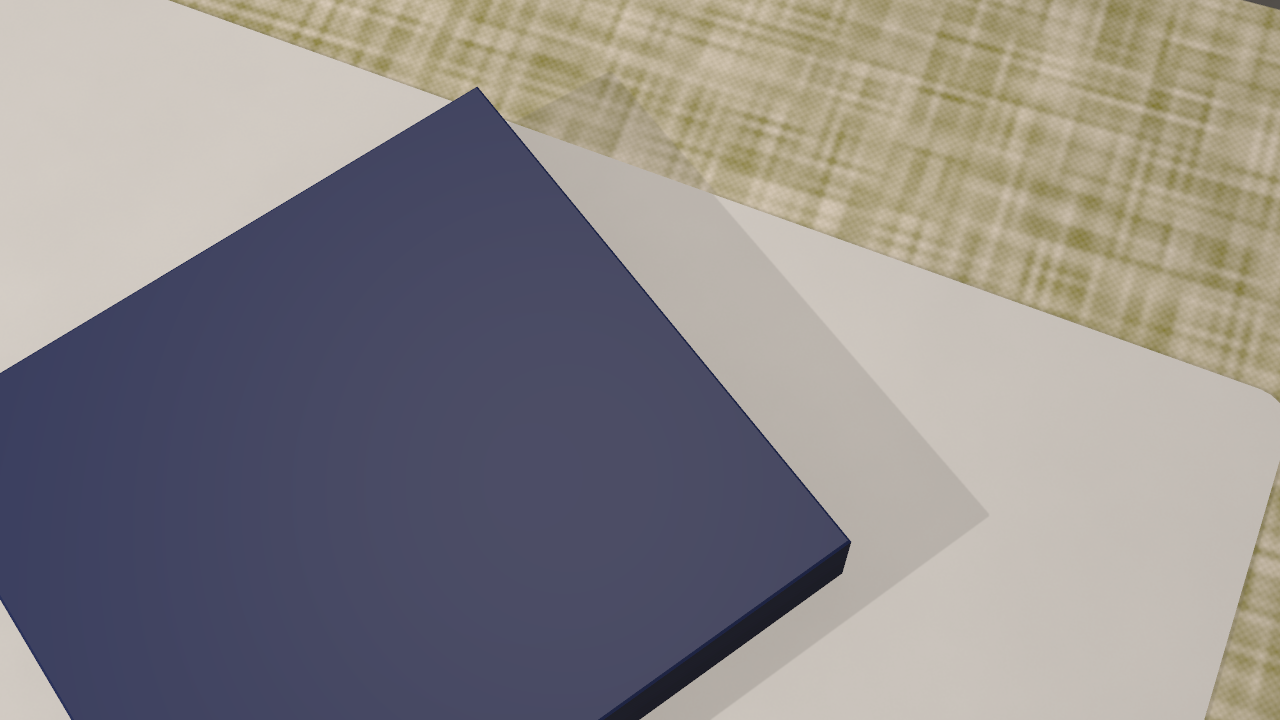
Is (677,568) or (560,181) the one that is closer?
(677,568)

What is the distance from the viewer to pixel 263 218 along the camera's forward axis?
1.896 ft

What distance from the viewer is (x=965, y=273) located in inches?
23.72

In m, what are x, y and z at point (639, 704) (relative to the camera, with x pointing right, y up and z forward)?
(0.000, -0.102, 0.521)

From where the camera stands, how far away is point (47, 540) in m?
0.532

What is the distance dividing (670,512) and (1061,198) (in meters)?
0.190

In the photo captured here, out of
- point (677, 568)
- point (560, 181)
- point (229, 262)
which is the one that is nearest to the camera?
point (677, 568)

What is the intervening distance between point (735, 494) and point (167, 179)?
23.8 centimetres

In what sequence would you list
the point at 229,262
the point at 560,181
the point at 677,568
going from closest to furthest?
1. the point at 677,568
2. the point at 229,262
3. the point at 560,181

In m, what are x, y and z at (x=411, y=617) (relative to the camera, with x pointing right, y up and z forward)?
(-0.067, -0.076, 0.520)

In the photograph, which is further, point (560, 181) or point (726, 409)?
point (560, 181)

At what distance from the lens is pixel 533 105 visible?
24.95 inches

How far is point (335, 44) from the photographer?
64.6 centimetres

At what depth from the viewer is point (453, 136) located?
59.0 cm

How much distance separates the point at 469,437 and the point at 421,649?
0.223ft

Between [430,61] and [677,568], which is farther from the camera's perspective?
[430,61]

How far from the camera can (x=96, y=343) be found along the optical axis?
55.9 cm

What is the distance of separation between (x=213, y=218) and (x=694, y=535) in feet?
0.694

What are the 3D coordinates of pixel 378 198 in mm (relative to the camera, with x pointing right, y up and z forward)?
(-86, 53, 580)

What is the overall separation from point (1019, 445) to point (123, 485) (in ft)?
0.930

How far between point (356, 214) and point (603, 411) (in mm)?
108

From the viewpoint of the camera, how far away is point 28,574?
0.527m

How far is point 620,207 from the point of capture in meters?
0.614
